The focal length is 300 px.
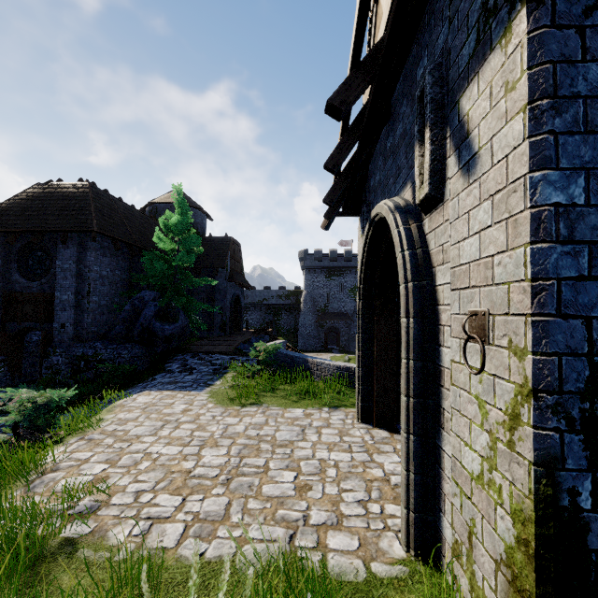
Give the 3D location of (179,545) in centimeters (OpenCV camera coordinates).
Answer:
(-118, 244, 296)

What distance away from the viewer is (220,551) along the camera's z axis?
2887 mm

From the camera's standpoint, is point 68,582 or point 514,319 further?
point 68,582

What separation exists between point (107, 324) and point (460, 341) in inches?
690

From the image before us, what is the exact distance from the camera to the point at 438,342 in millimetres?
2785

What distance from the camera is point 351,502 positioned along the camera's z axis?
3.63 metres

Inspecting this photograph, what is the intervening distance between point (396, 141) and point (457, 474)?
4194mm

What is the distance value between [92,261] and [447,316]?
1659 cm

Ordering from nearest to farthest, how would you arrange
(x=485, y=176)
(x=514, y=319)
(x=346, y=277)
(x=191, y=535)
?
(x=514, y=319) < (x=485, y=176) < (x=191, y=535) < (x=346, y=277)

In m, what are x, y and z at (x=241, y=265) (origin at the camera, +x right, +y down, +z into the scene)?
(-6.04, -3.49, 31.44)

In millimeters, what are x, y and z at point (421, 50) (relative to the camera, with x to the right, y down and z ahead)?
(1372, -2771, 3340)

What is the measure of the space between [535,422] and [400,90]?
4464 millimetres

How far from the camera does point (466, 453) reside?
2156 millimetres

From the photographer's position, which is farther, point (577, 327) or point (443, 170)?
point (443, 170)

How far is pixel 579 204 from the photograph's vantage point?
150 cm

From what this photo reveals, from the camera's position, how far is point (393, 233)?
3.42m

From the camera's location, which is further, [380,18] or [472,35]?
[380,18]

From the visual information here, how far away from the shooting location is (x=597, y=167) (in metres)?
1.50

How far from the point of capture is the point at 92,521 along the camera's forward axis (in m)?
3.25

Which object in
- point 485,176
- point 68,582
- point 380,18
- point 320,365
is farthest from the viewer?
point 320,365

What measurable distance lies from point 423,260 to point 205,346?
1705 centimetres

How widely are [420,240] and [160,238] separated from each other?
54.5ft

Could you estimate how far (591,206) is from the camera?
4.91 ft
